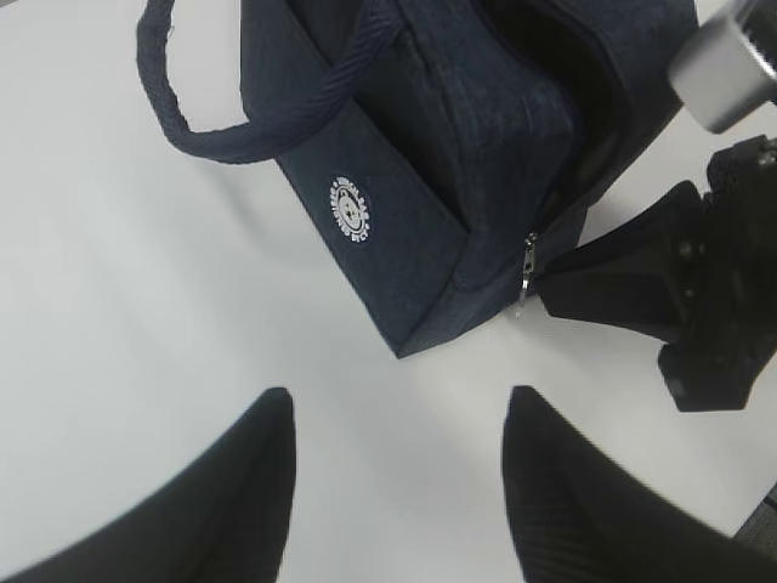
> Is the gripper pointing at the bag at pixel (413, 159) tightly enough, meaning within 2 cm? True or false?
false
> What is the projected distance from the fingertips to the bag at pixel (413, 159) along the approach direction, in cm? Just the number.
11.0
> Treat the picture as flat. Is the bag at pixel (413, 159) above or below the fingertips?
above
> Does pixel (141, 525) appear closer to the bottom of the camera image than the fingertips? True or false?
true
